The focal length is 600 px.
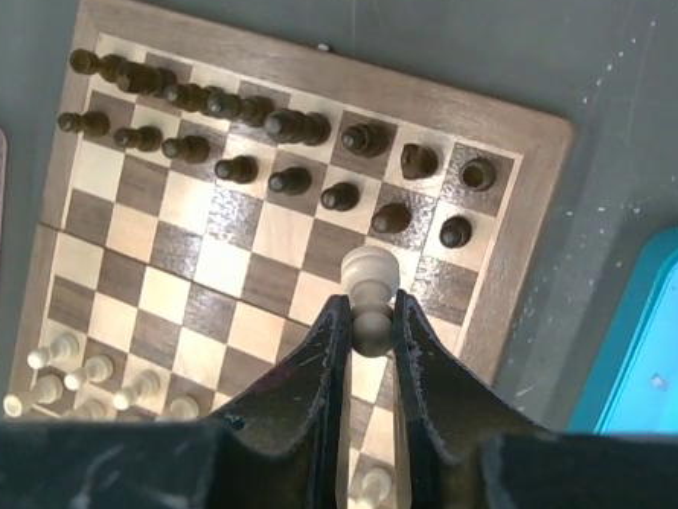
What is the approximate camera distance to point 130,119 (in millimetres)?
351

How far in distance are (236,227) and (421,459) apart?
30.6 centimetres

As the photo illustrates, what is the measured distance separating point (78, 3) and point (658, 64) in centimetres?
34.4

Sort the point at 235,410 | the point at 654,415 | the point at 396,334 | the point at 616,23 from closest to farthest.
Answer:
1. the point at 235,410
2. the point at 396,334
3. the point at 616,23
4. the point at 654,415

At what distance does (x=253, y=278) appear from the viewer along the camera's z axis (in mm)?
341

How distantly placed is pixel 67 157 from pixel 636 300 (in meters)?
0.327

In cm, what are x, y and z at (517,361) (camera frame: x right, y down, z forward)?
(9.8, 5.9, 32.4)

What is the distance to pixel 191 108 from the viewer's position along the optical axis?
1.010 feet

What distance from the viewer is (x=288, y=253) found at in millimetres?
331

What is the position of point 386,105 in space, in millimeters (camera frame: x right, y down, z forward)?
(24, -76, 302)

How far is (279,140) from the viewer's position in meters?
0.273

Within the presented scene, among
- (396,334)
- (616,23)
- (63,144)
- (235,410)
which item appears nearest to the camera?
(235,410)

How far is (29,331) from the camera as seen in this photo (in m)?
0.399

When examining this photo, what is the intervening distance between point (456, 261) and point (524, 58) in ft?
0.366

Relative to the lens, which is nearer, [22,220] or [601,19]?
[601,19]

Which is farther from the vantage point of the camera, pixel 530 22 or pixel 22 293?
pixel 22 293

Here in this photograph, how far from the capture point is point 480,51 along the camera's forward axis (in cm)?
30.5

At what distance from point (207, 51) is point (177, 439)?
1.066ft

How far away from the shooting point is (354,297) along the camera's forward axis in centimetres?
14.6

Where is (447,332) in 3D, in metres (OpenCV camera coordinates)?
(0.057, 0.041, 0.309)

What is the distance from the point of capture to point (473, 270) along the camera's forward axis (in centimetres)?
30.0

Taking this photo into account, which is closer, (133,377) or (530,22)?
(530,22)

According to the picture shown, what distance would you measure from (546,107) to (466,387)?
247mm
